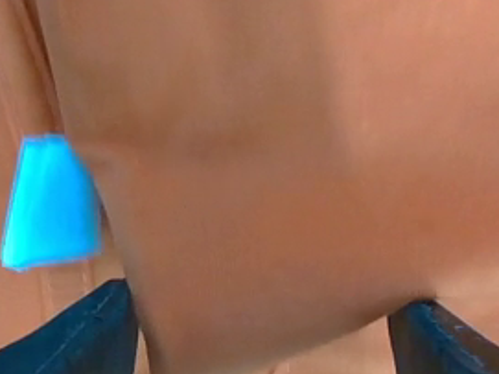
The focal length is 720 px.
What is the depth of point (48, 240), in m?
0.15
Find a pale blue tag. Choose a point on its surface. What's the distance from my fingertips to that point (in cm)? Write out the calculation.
Where the fingertips would meet: at (264, 308), depth ≈ 14.9 cm
Pale blue tag: at (52, 225), depth ≈ 14.5 cm
Ahead = object depth − fingertip depth = 14.5 − 14.9 = -0.4 cm
Right of the fingertips ≈ -4.3 cm
Down from the fingertips ≈ -1.7 cm
Straight-line distance = √(ahead² + right² + down²) = √((-0.4)² + (-4.3)² + (-1.7)²) = 4.6 cm
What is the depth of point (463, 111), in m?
0.16
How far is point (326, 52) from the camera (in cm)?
14.8
